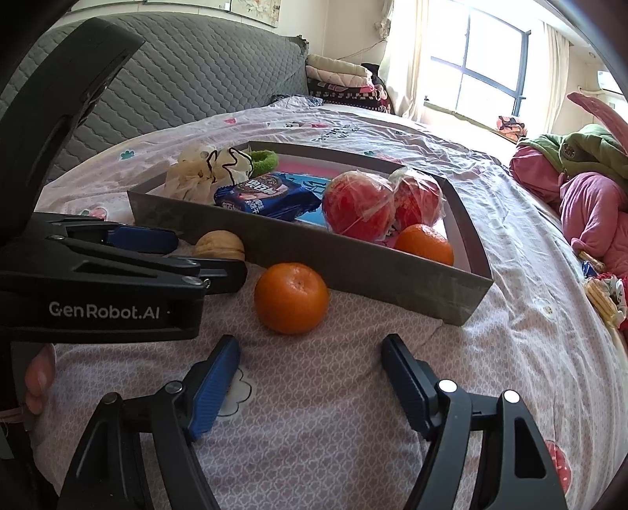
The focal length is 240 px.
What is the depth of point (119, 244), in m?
0.123
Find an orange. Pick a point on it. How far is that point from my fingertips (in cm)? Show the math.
Where the fingertips would meet: at (313, 340), depth: about 12.9 cm
Orange: at (291, 293), depth: about 11.2 cm
Ahead = object depth - fingertip depth = 11.2 - 12.9 = -1.7 cm
Right of the fingertips: about -1.1 cm
Down from the fingertips: about -2.8 cm
Distance = sqrt(ahead^2 + right^2 + down^2) = sqrt((-1.7)^2 + (-1.1)^2 + (-2.8)^2) = 3.5 cm
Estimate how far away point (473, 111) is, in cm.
214.2
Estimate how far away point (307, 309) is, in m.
0.112
